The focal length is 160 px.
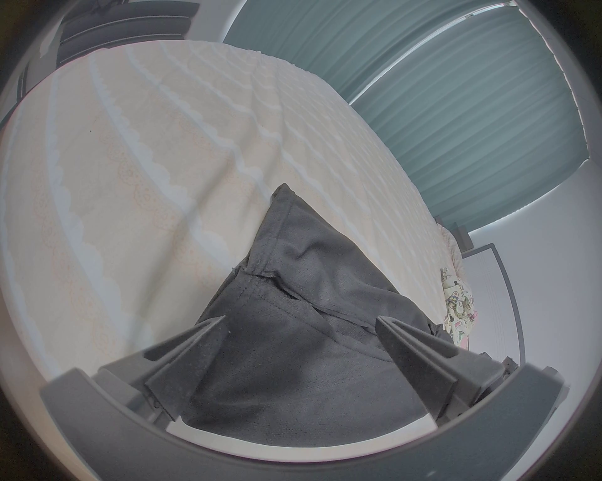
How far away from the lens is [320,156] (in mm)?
263

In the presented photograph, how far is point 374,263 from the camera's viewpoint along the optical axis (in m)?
0.239

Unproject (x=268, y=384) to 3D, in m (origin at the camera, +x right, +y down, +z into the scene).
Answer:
(-0.022, 0.100, 0.089)

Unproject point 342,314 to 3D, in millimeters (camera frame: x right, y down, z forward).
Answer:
(41, 74, 150)

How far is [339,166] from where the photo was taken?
293 millimetres

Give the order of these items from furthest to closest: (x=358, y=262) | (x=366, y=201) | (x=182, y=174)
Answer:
(x=366, y=201)
(x=358, y=262)
(x=182, y=174)

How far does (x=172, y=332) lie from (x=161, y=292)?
2.6 cm

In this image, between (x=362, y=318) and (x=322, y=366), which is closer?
(x=322, y=366)

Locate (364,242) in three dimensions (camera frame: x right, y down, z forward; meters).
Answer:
(0.100, 0.004, 0.242)

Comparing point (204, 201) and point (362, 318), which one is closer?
point (204, 201)

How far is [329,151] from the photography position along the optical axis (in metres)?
0.295

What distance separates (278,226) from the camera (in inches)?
5.39

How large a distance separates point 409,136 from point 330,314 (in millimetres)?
1689

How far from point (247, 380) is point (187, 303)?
65 millimetres

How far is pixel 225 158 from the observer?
0.143m

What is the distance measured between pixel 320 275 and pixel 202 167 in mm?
145

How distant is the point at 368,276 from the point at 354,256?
0.036 meters

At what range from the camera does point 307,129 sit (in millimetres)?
279

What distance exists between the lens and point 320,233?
0.515 feet

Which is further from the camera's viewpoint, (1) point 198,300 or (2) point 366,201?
(2) point 366,201

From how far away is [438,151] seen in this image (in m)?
1.085

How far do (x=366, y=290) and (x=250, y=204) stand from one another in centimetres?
16.0

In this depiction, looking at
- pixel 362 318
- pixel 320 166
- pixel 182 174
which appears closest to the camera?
pixel 182 174
